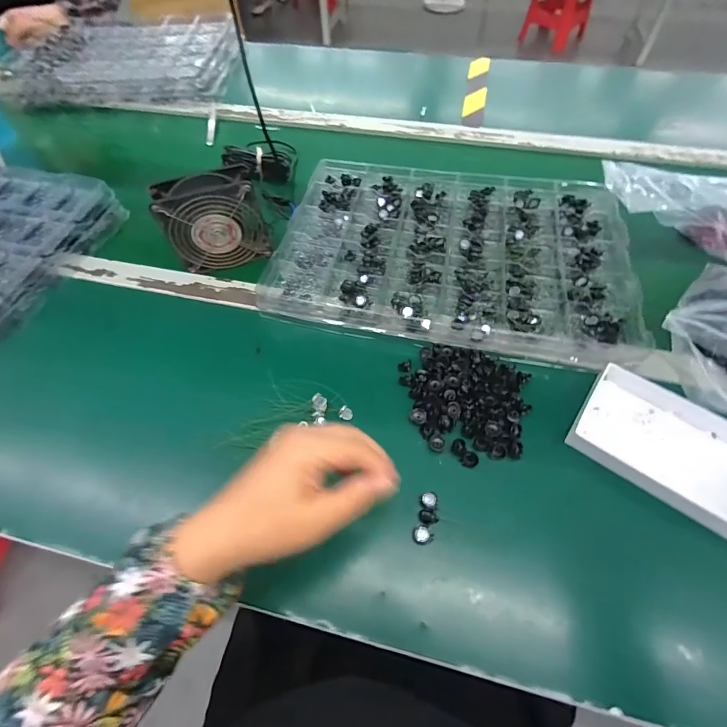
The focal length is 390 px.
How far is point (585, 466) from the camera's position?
0.40m

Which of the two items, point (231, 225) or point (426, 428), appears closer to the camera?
point (426, 428)

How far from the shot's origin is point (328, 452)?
24.4 centimetres

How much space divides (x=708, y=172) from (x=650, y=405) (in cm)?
47.8

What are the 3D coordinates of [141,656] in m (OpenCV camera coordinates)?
(-0.126, 0.166, 0.219)

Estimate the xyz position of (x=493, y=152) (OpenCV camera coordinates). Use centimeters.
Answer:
(23.8, -38.5, 70.5)

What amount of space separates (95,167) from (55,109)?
18.5 centimetres

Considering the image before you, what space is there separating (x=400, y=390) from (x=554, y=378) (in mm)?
173

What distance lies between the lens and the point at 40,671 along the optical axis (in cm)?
22.0

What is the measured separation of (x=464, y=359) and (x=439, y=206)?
27.5cm

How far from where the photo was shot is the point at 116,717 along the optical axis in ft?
0.76

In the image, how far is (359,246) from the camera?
0.52 meters

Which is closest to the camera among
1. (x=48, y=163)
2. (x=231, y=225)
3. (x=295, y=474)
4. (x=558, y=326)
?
(x=295, y=474)

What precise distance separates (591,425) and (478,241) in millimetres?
273

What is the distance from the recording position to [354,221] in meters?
0.56

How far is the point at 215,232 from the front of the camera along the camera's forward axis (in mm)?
494

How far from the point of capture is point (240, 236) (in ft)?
1.67

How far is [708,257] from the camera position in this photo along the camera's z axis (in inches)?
21.25

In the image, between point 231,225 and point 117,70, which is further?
point 117,70

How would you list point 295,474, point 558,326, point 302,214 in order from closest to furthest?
1. point 295,474
2. point 558,326
3. point 302,214

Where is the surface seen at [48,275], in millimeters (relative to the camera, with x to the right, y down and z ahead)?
(-421, -118, 515)

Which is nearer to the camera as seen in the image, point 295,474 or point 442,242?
point 295,474

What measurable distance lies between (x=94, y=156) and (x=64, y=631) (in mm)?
1153
